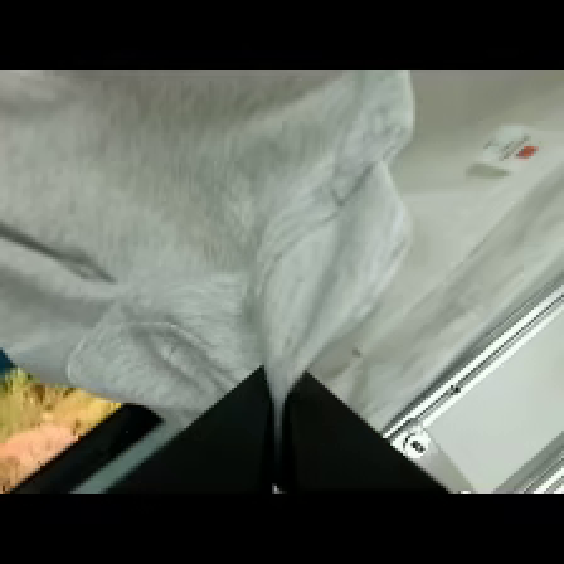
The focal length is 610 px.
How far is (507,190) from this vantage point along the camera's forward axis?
48.7cm

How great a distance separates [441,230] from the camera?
0.480 meters

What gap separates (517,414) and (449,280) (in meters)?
0.125

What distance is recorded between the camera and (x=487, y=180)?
1.610ft

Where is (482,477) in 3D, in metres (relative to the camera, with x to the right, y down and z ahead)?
(0.178, 0.151, 0.492)

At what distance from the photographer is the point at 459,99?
1.599ft

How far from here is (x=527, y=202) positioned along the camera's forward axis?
0.489 m

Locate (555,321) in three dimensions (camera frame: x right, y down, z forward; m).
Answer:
(0.243, 0.024, 0.502)

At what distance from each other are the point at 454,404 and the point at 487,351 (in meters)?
0.050

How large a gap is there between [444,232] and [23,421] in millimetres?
353

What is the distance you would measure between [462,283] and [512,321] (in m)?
0.053

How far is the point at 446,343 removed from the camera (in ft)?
1.586

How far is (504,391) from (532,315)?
6.6 centimetres

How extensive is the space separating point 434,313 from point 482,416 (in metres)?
0.093

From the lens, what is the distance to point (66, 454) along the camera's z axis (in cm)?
44.4

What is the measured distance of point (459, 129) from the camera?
49.1 cm

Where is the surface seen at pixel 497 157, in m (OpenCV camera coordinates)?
(0.191, -0.110, 0.494)

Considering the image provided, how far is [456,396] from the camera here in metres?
0.476
